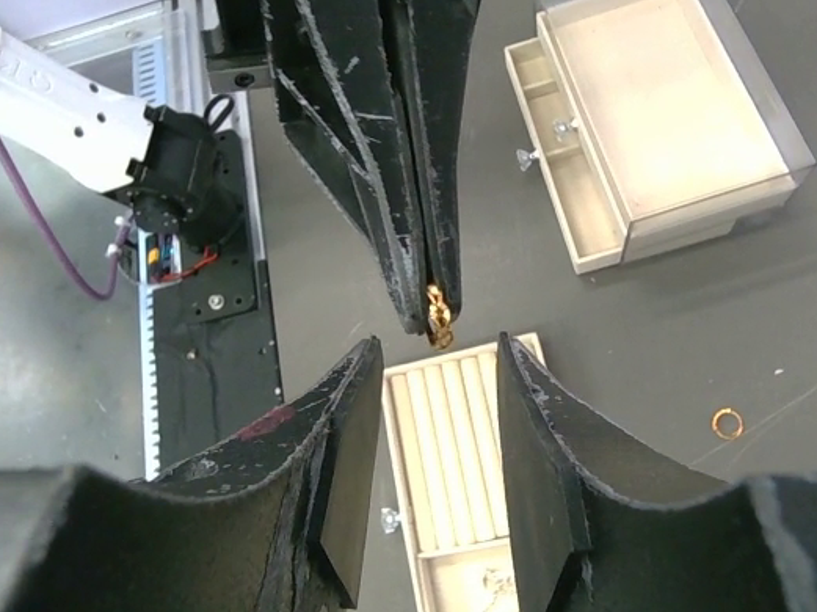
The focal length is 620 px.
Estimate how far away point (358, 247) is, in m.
0.572
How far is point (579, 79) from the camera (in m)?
0.541
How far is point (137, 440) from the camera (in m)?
0.540
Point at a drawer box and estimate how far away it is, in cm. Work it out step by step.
Location: (640, 60)
Edges: (532, 140), (760, 64)
Size in the image = sqrt((760 - 532)**2 + (140 - 64)**2) = 240 px
Actual size ~ 19.5 cm
Distance = focal length * actual size / size in the image = 620 * 19.5 / 240 = 50.4 cm
